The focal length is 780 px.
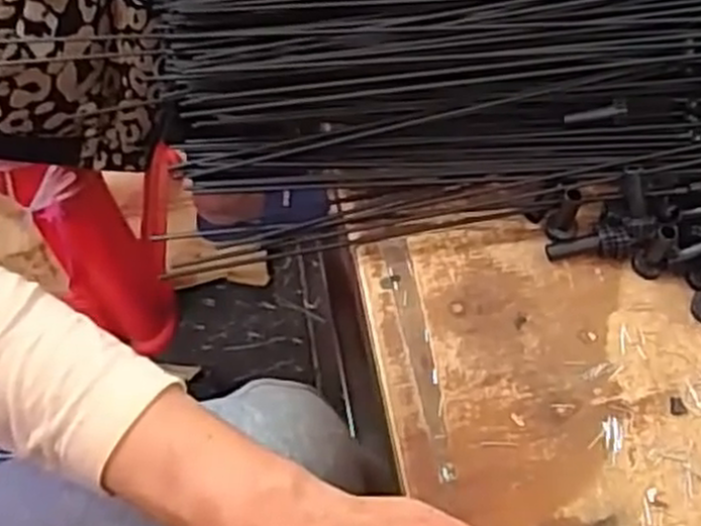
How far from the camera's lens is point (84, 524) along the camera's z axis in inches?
17.29

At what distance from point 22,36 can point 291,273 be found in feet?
2.094

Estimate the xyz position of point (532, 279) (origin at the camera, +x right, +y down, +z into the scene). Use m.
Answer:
(0.104, 0.008, 0.437)

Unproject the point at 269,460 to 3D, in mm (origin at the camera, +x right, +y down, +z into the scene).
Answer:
(-36, 89, 383)

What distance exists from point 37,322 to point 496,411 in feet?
0.760

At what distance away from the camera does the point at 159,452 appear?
37.9cm

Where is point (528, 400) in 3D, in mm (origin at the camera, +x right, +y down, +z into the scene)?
(92, 68, 401)

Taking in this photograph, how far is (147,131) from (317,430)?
0.485m

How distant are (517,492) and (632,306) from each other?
0.123 metres

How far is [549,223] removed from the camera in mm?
446

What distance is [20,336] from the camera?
40.2 cm

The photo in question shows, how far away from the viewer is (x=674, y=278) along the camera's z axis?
0.431 m

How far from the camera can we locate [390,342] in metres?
0.420

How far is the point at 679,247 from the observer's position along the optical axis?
0.423 m

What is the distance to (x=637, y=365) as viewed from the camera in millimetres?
408

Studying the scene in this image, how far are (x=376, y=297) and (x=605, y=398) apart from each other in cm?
13.0

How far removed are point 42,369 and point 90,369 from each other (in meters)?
0.021

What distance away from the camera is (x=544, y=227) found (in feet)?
1.469
